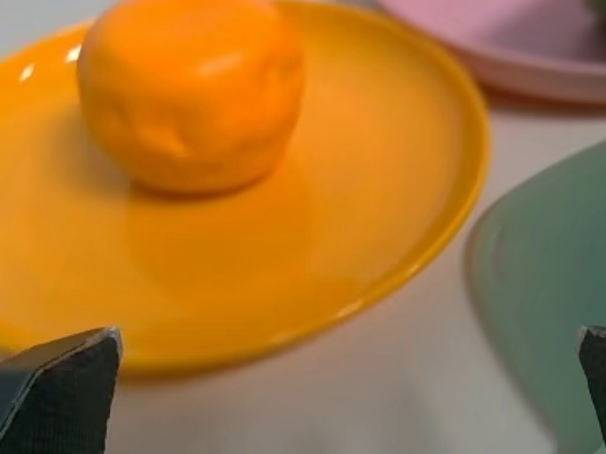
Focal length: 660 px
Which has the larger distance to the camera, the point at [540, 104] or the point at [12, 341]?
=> The point at [540, 104]
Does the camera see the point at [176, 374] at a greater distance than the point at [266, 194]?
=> No
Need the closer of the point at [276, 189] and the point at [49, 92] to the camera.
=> The point at [276, 189]
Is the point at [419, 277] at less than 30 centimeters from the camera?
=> Yes
